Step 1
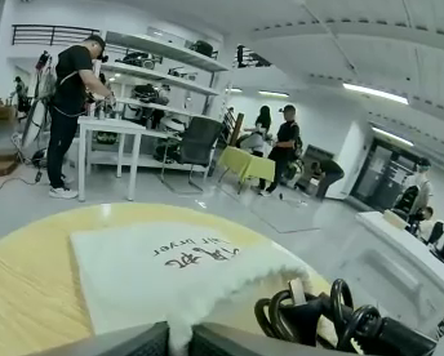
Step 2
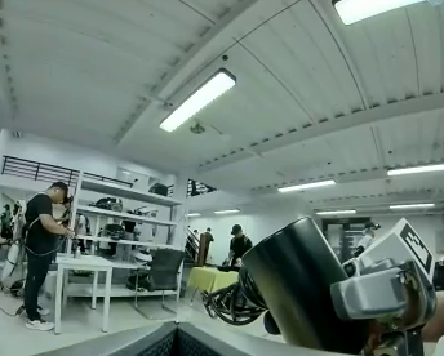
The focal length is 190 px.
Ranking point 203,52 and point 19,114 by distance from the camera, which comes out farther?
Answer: point 19,114
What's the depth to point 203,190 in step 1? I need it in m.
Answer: 3.06 metres
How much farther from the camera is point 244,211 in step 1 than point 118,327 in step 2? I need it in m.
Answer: 1.20 metres
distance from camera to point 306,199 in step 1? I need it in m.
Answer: 5.27 metres
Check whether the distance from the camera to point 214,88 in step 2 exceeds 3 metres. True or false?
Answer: false
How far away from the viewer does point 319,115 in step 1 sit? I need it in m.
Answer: 5.96 metres
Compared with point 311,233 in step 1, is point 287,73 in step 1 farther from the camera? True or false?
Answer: true
